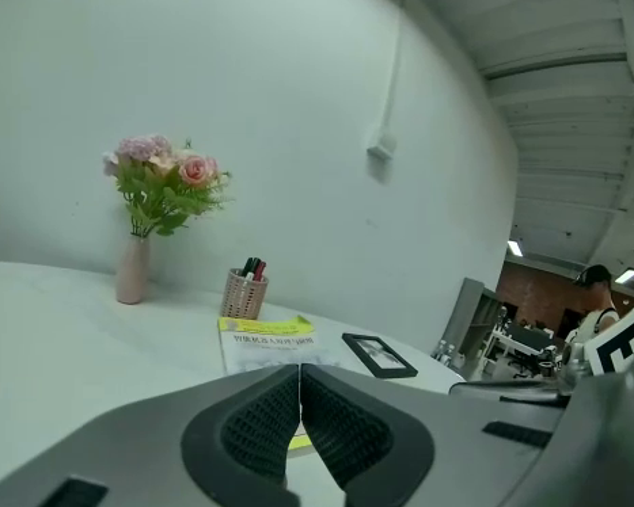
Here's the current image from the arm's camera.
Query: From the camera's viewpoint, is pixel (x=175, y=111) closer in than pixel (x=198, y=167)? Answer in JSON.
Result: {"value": false}
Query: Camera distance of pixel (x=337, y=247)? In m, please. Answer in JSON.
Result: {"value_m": 0.67}
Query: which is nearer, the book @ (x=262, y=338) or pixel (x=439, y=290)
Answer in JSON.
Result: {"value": "book @ (x=262, y=338)"}
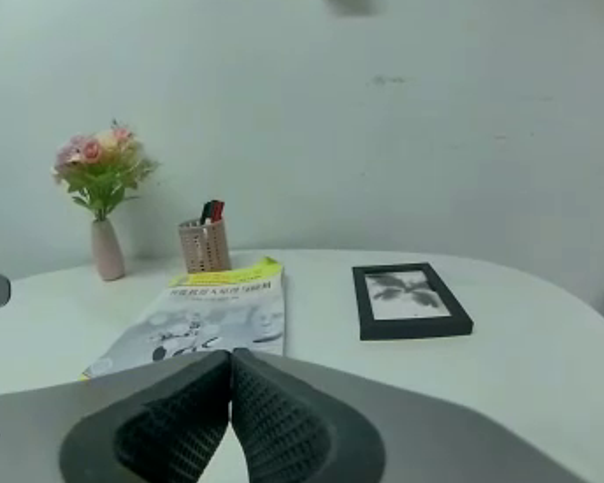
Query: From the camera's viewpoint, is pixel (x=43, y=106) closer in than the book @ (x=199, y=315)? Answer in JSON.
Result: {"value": false}
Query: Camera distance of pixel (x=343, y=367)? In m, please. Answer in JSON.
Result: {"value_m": 0.24}
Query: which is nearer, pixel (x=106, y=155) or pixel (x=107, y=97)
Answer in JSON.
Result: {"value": "pixel (x=106, y=155)"}
